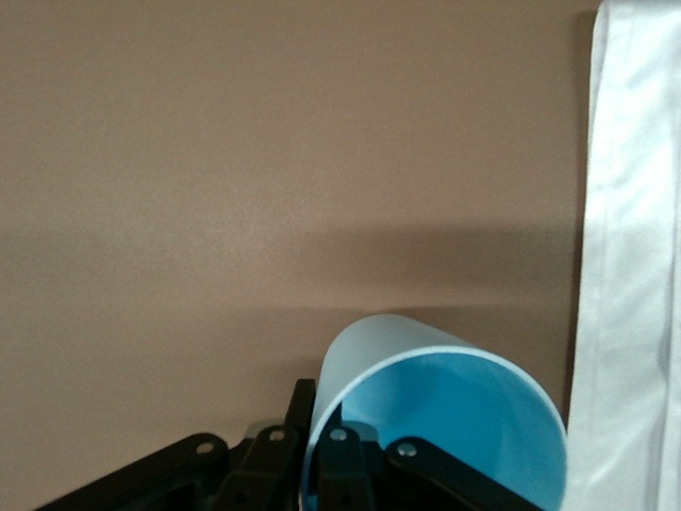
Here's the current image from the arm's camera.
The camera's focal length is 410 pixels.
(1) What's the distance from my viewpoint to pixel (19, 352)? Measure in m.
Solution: From where the picture was taken, pixel (19, 352) is about 0.217 m away.
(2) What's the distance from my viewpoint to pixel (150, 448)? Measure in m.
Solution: From where the picture was taken, pixel (150, 448) is about 0.217 m away.
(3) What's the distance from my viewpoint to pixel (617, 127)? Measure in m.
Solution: From where the picture was taken, pixel (617, 127) is about 0.195 m away.
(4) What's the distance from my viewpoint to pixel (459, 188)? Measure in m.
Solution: From where the picture was taken, pixel (459, 188) is about 0.203 m away.
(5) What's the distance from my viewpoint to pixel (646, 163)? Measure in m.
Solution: From where the picture was taken, pixel (646, 163) is about 0.195 m away.
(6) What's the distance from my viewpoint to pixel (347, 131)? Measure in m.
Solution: From where the picture was taken, pixel (347, 131) is about 0.204 m away.
